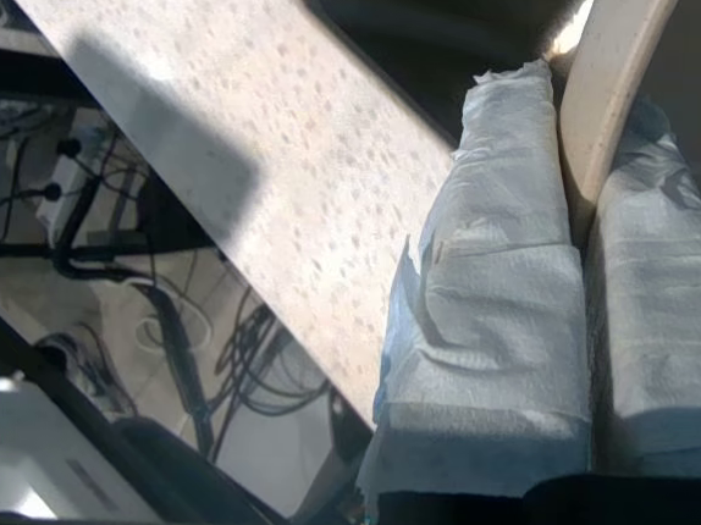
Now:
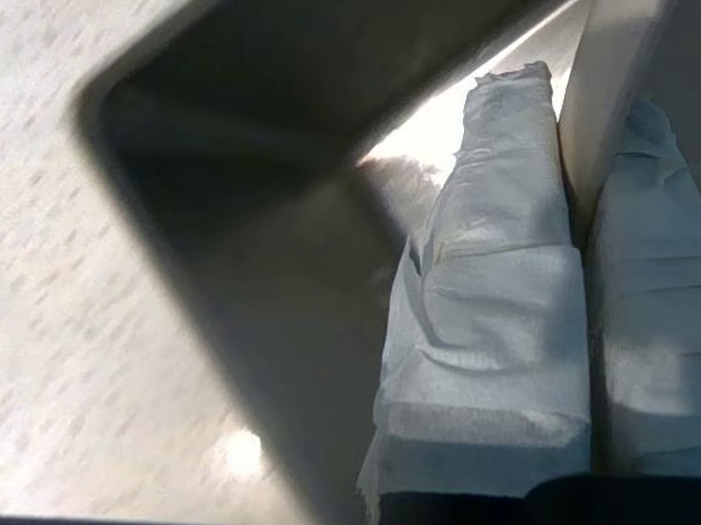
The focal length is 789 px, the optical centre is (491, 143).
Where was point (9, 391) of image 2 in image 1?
[298, 225]
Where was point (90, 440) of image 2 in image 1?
[370, 247]
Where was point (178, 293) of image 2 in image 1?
[412, 107]
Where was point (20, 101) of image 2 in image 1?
out of view
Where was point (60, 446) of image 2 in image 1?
[347, 259]
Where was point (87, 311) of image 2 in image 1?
[344, 143]
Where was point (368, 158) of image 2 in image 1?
[550, 53]
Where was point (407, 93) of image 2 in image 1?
out of view
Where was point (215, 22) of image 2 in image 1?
out of view
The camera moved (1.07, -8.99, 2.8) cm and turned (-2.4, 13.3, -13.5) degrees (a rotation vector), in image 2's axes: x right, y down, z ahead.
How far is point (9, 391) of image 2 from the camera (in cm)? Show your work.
Same point in image 1: (298, 225)
Lens distortion: small
With the camera's turn undone = (298, 225) rotated by (2.4, -13.3, 13.5) degrees = (79, 124)
Parallax in y = 124 − 391 = -267 px
Pixels from centre = 124 − 143 = -19 px
Depth = (focal length × move down − pixels from centre × move ahead) / parallax = (789 × (-8.99) − (-19) × 2.8) / (-267) = (-7093.11 − (-53.2)) / (-267) = -7039.91 / (-267) = 26.4 cm
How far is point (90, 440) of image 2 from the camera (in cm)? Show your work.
Same point in image 1: (370, 247)
Lens distortion: small
With the camera's turn undone = (370, 247) rotated by (2.4, -13.3, 13.5) degrees = (155, 164)
Parallax in y = 164 − 440 = -276 px
Pixels from centre = 164 − 143 = 21 px
Depth = (focal length × move down − pixels from centre × move ahead) / parallax = (789 × (-8.99) − 21 × 2.8) / (-276) = (-7093.11 − 58.8) / (-276) = -7151.91 / (-276) = 25.9 cm
